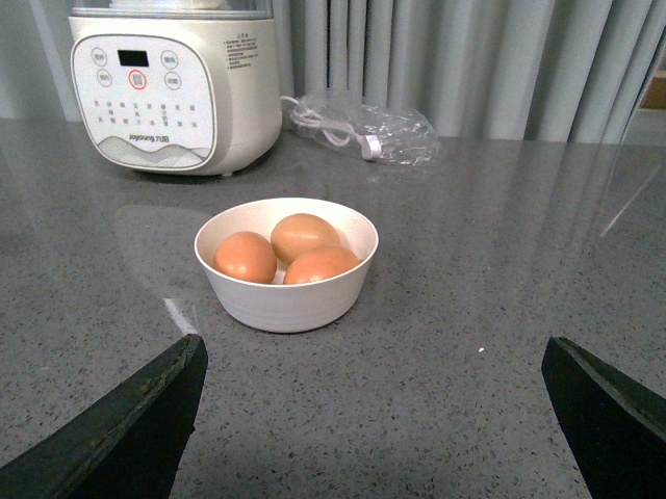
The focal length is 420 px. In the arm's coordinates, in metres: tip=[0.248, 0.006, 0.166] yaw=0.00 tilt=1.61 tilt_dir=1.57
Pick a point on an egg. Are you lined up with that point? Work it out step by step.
Egg: pixel (244, 257)
Spot straight below the gripper: below the image
Error right in the image ≈ -0.065 m
Error up in the image ≈ 0.151 m
Image right, in the arm's axes = (cos(yaw), sin(yaw)) = (cos(0.00), sin(0.00)) = (1.000, 0.000)
Image up, in the arm's axes = (-sin(yaw), cos(yaw)) = (0.000, 1.000)
Move = error right * image right + error up * image up = -0.065 * (1.000, 0.000) + 0.151 * (0.000, 1.000) = (-0.065, 0.151) m
New position = tip + move = (0.248, 0.006) + (-0.065, 0.151) = (0.183, 0.157) m
Length of the move = sqrt((-0.065)^2 + 0.151^2) = 0.164 m
Lined up (within 0.02 m)? 0.164 >= 0.02, so no
